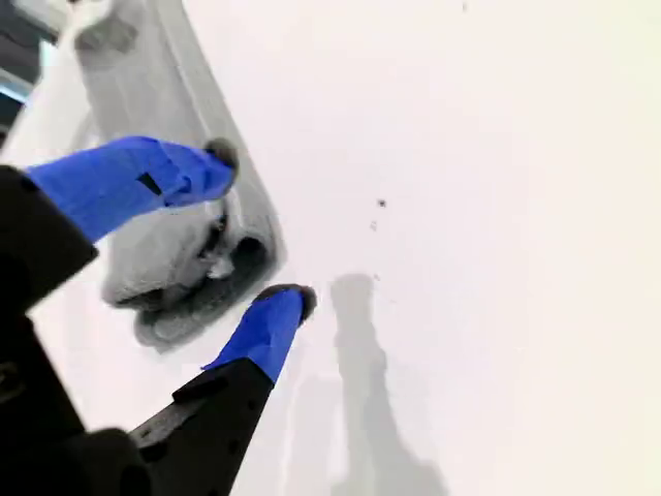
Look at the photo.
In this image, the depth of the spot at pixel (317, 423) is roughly 0.172 m.
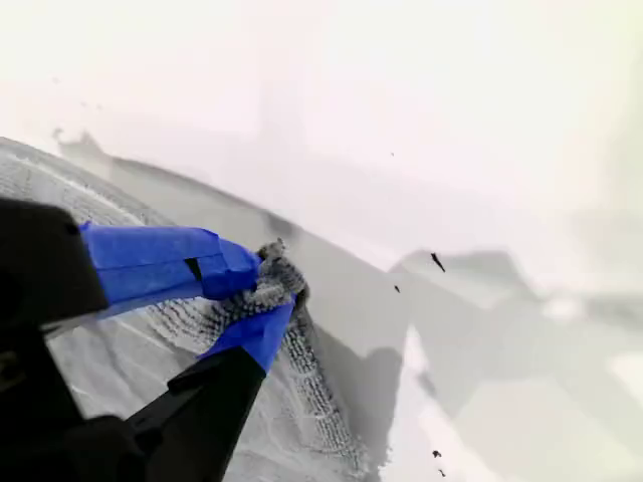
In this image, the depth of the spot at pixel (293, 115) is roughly 0.157 m.
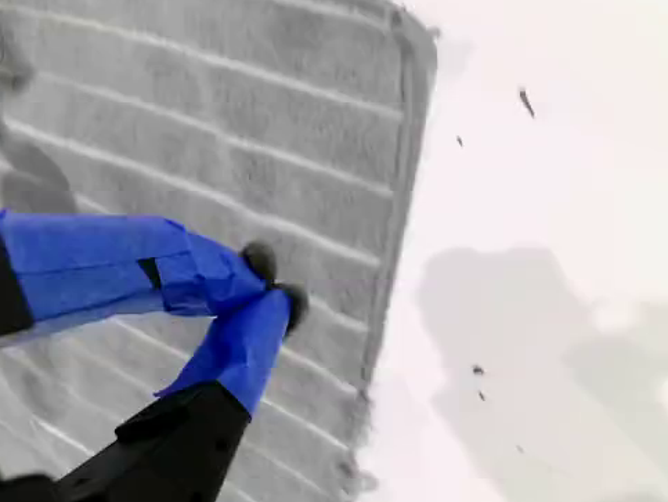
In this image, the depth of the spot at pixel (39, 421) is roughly 0.336 m.
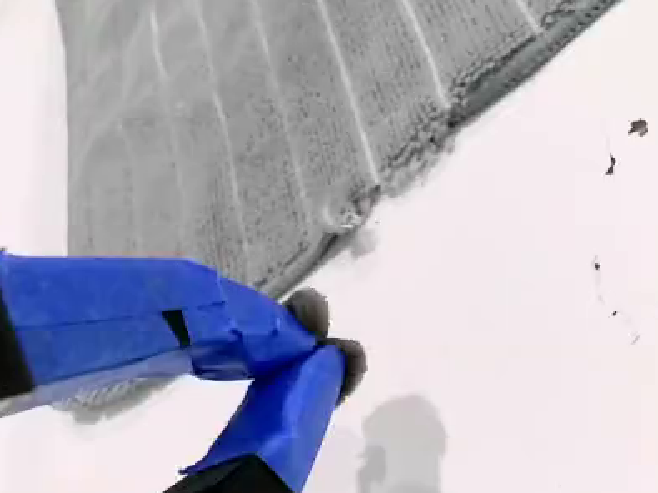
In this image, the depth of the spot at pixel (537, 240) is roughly 0.147 m.
